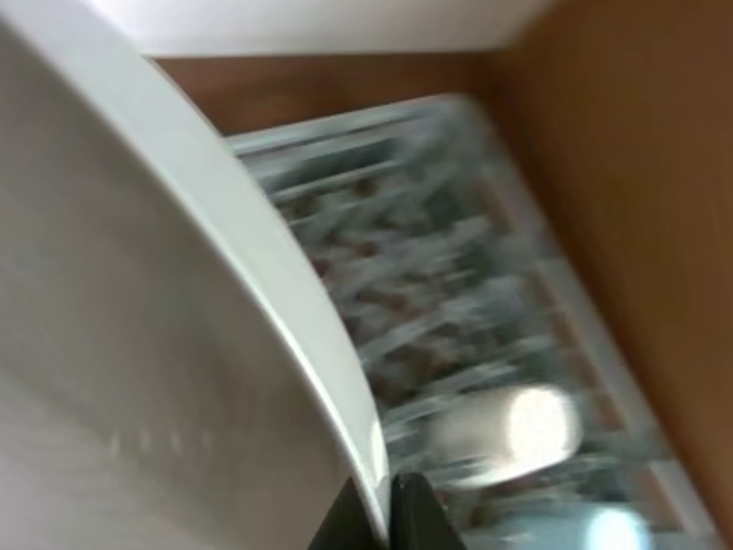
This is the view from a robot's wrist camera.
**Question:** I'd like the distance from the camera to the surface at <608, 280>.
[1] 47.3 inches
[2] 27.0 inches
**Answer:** [2] 27.0 inches

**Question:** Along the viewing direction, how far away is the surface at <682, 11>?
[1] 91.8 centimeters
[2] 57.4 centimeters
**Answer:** [2] 57.4 centimeters

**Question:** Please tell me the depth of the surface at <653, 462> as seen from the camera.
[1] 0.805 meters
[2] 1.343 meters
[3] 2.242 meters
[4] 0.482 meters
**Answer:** [4] 0.482 meters

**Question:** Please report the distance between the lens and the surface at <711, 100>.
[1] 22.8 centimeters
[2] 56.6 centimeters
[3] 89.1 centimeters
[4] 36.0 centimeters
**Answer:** [2] 56.6 centimeters

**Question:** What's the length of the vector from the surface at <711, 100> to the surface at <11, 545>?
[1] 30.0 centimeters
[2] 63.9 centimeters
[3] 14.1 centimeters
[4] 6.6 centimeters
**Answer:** [2] 63.9 centimeters

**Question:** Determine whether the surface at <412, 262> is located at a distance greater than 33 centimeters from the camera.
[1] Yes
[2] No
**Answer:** [1] Yes

